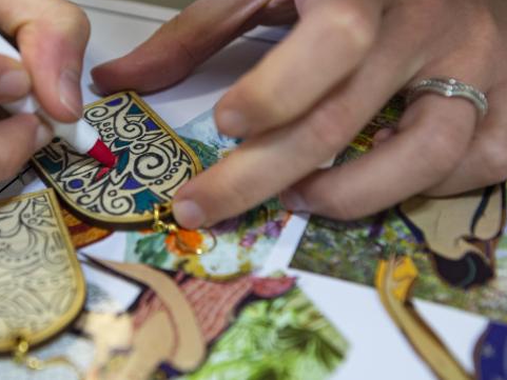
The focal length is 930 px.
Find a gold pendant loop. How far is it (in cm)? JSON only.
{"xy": [176, 230], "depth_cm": 23.8}
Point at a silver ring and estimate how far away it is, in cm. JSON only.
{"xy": [449, 92], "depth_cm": 23.5}
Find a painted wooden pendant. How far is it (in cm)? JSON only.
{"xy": [132, 170], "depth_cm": 24.8}
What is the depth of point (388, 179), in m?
0.23
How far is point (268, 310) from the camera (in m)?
0.22
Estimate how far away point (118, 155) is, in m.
0.25
